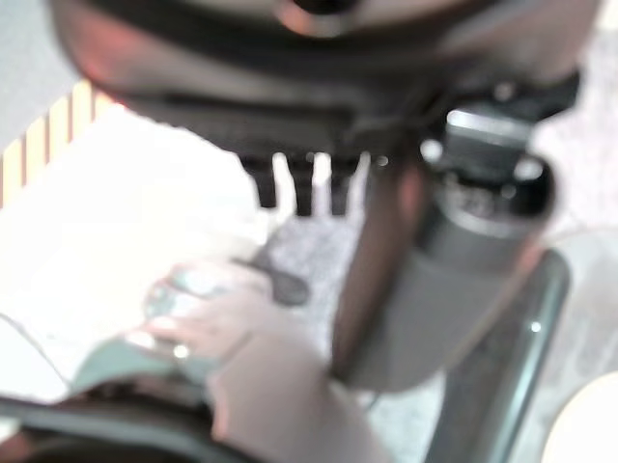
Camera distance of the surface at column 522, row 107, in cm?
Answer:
That's 4.9 cm.
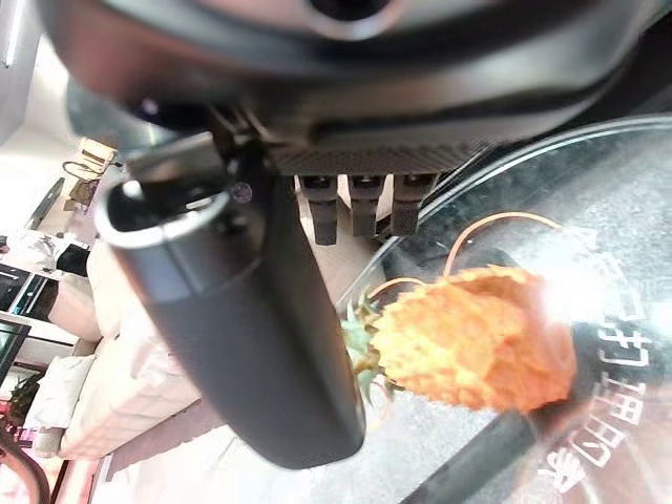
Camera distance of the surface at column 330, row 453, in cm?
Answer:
That's 7.1 cm.
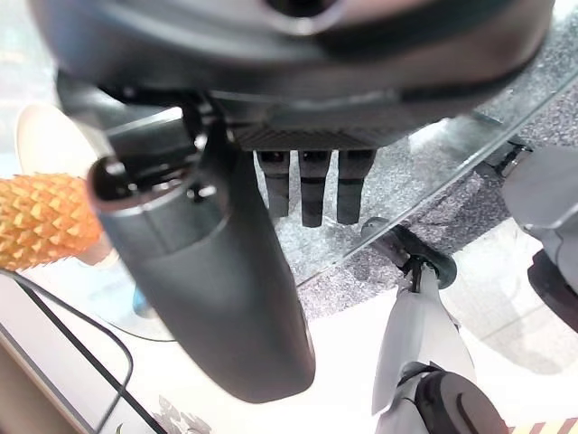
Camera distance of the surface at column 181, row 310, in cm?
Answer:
That's 6.0 cm.
